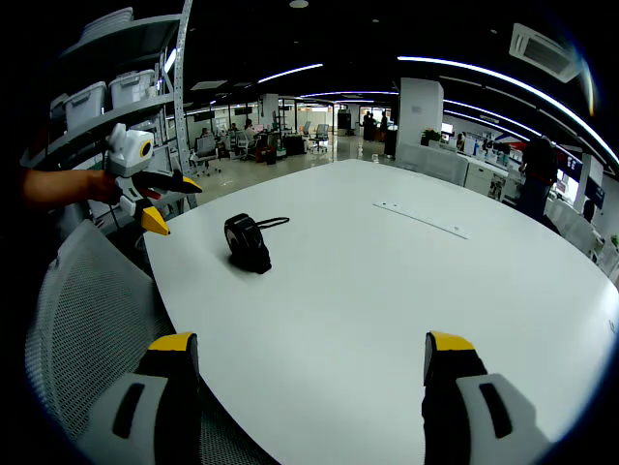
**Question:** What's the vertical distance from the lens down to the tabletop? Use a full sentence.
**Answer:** The lens's height over the tabletop is 0.233 m.

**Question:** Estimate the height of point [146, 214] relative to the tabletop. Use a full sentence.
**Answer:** Measured up from the tabletop, point [146, 214] is at 0.148 m.

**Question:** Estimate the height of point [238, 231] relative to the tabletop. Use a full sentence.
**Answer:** Relative to the tabletop, the height of point [238, 231] is 0.072 m.

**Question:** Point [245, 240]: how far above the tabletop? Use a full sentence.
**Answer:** Point [245, 240] is 0.058 m above the tabletop.

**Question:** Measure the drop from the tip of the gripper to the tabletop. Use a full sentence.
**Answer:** The tool tip's height over the tabletop is 0.114 m.

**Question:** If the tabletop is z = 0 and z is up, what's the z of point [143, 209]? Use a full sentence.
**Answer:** Relative to the tabletop, the height of point [143, 209] is 0.155 m.

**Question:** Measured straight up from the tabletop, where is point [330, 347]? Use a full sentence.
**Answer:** Point [330, 347] is 0.000 m above the tabletop.

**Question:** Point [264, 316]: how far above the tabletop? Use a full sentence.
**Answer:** Relative to the tabletop, the height of point [264, 316] is 0.000 m.

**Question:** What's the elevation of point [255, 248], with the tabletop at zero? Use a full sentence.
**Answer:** Relative to the tabletop, the height of point [255, 248] is 0.044 m.

